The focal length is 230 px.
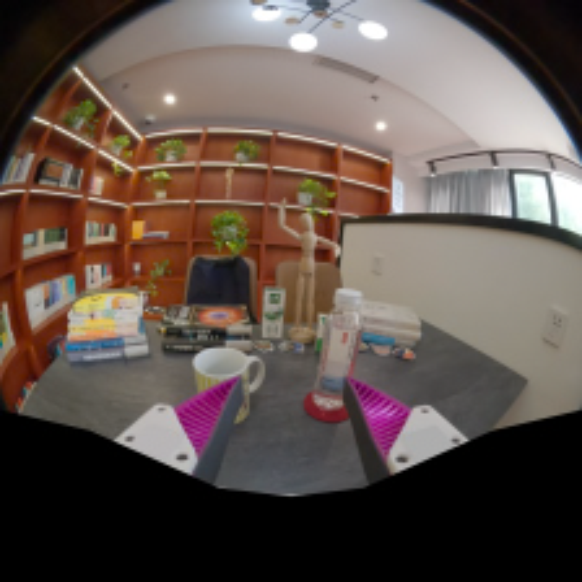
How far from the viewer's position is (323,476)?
0.653 ft

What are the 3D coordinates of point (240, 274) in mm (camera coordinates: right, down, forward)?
(-255, -76, 1088)

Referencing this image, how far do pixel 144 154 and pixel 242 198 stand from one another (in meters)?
1.474

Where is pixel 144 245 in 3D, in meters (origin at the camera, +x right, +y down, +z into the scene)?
(-1.804, -0.538, 2.295)

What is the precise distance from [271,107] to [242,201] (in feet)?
3.607

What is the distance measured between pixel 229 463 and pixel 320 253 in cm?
267.2

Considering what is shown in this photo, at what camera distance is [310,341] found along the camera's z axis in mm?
579

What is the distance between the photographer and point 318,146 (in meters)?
2.422

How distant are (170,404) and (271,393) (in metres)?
0.177

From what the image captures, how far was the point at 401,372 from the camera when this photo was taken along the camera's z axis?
0.442 m

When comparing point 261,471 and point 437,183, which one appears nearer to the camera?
point 261,471

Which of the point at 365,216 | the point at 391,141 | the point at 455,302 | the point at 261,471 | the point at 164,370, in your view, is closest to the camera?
the point at 261,471

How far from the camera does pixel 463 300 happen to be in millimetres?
606

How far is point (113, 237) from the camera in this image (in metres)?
1.947

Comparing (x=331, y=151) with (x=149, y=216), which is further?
(x=331, y=151)

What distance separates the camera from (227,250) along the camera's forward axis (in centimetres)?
240.2

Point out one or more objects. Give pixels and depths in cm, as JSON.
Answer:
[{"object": "grey bench", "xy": [287, 442], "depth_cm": 25.7}]

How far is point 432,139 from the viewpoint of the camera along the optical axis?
1.806 m
